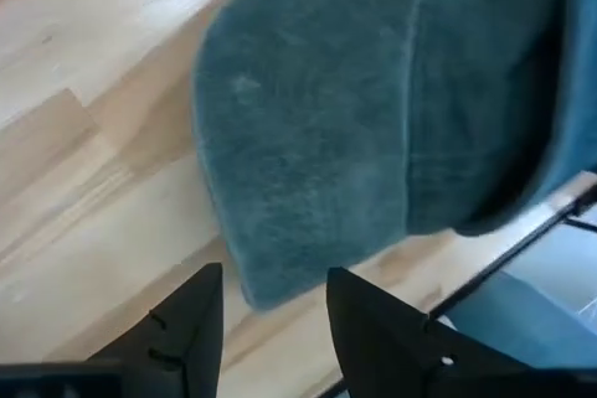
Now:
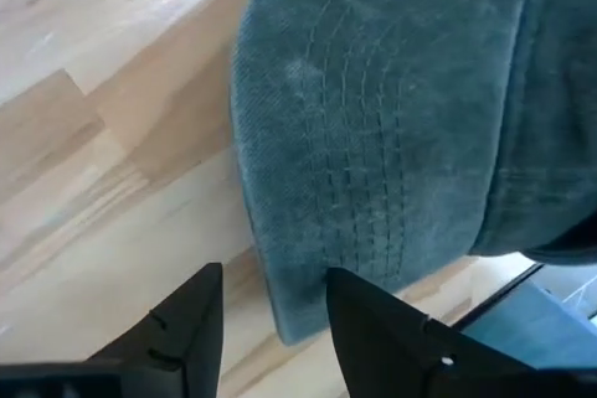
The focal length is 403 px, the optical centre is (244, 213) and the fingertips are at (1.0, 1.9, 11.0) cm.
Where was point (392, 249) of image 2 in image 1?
[329, 222]
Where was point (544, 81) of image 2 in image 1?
[434, 82]
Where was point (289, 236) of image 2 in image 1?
[242, 210]
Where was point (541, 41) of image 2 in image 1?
[429, 54]
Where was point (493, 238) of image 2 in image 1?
[421, 216]
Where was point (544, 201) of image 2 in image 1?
[450, 180]
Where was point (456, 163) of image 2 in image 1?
[374, 150]
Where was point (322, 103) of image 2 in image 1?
[261, 107]
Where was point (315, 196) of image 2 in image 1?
[261, 178]
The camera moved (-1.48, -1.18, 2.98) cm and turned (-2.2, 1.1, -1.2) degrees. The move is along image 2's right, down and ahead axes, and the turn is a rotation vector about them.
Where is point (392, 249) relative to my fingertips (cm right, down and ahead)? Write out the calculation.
Match in image 1: (329, 222)
Lens distortion: small
Without the rotation = (329, 222) rotated by (2.2, -1.1, 1.2) degrees = (321, 208)
Disparity in x = 321 − 392 = -71 px
Pixels from centre = 321 − 244 = 77 px
Depth = (focal length × move right − pixels from centre × move ahead) / disparity = (403 × (-1.48) − 77 × 2.98) / (-71) = (-596.44 − 229.46) / (-71) = -825.9 / (-71) = 11.6 cm
Right of the camera = (x − centre x) × depth / focal length = (392 − 244) × 11.6 / 403 = 4.3 cm
Down from the camera = (y − centre y) × depth / focal length = (249 − 213) × 11.6 / 403 = 1.0 cm
From the fingertips = (right, down, depth) − fingertips = (4.3, 1.0, 11.6) − (1.0, 1.9, 11.0) = (3.3, -0.9, 0.6) cm
If I closed now, would that point be between the fingertips? maybe
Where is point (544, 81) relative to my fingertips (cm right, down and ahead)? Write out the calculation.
Match in image 1: (434, 82)
Lens distortion: small
Without the rotation = (434, 82) rotated by (2.2, -1.1, 1.2) degrees = (430, 70)
Disparity in x = 430 − 544 = -114 px
Pixels from centre = 430 − 244 = 186 px
Depth = (focal length × move right − pixels from centre × move ahead) / disparity = (403 × (-1.48) − 186 × 2.98) / (-114) = (-596.44 − 554.28) / (-114) = -1150.72 / (-114) = 10.1 cm
Right of the camera = (x − centre x) × depth / focal length = (544 − 244) × 10.1 / 403 = 7.5 cm
Down from the camera = (y − centre y) × depth / focal length = (81 − 213) × 10.1 / 403 = -3.3 cm
From the fingertips = (right, down, depth) − fingertips = (7.5, -3.3, 10.1) − (1.0, 1.9, 11.0) = (6.5, -5.2, -0.9) cm
If I closed now, would that point be between the fingertips? no
